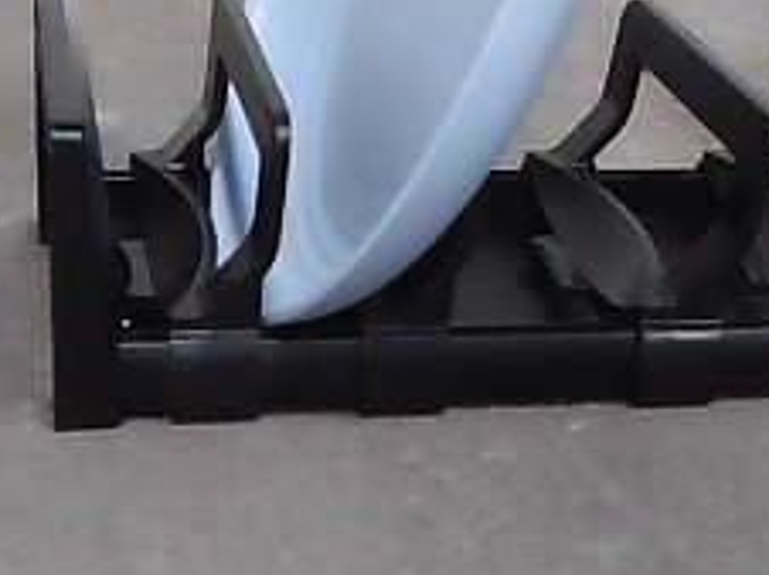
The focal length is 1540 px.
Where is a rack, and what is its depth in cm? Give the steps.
Position in the image: (736, 273)
Edges: (693, 39), (702, 403)
Size in pixels = √((702 - 693)² + (403 - 39)²) = 364 px
Actual size ≈ 10.1 cm
Depth = focal length · actual size / size in pixels = 1540 · 10.1 / 364 = 42.7 cm
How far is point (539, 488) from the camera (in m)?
0.375
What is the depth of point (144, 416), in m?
0.386
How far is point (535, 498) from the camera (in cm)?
37.0
